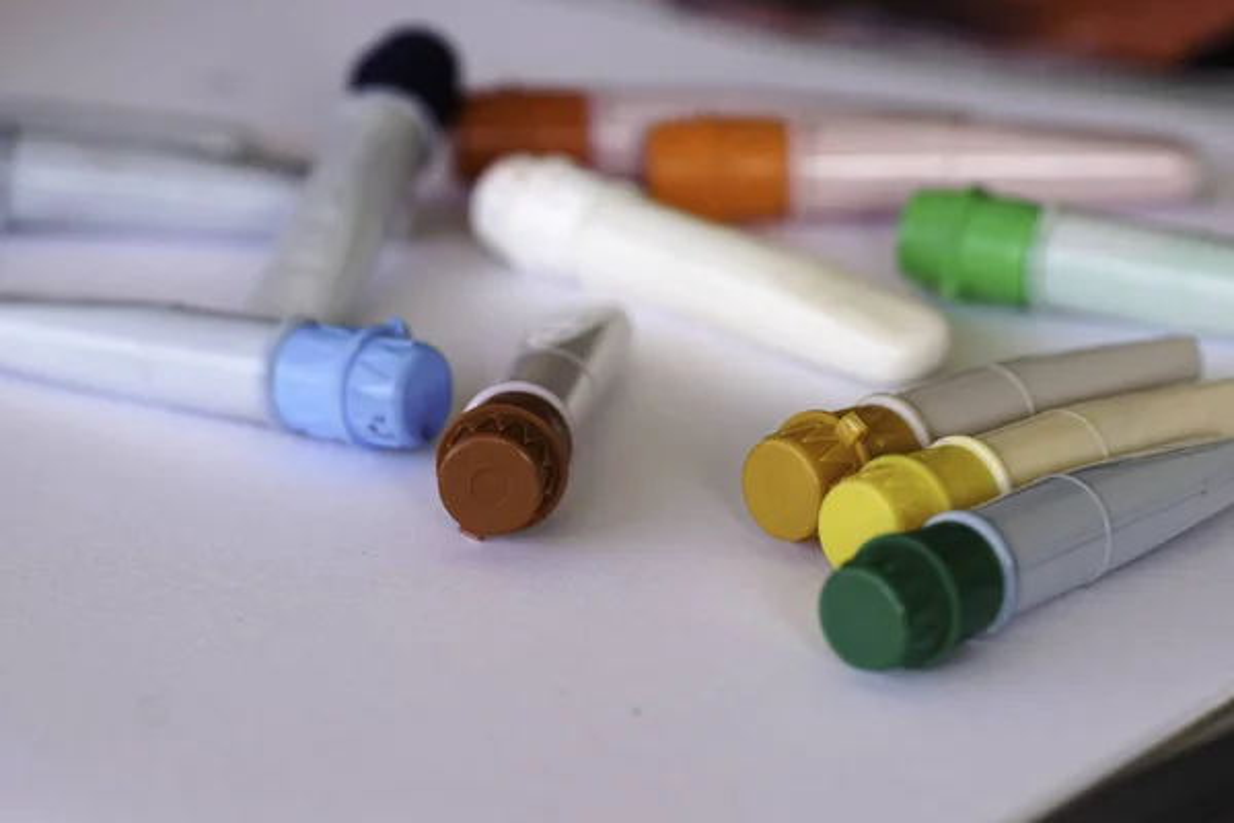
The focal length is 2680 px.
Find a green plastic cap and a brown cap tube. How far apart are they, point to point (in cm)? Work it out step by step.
Green plastic cap: at (912, 597), depth ≈ 29.5 cm
Brown cap tube: at (504, 466), depth ≈ 32.1 cm
Gap in the image plane ≈ 4.8 cm
Depth gap = 32.1 - 29.5 = 2.6 cm
Total distance = √(gap in the image plane² + depth gap²) = √(4.8² + 2.6²) = 5.5 cm
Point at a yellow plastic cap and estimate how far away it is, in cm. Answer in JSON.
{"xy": [899, 496], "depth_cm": 31.2}
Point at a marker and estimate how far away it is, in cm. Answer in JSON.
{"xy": [895, 163], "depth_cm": 41.8}
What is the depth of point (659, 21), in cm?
50.9
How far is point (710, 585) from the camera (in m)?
0.319
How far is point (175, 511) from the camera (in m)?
0.334
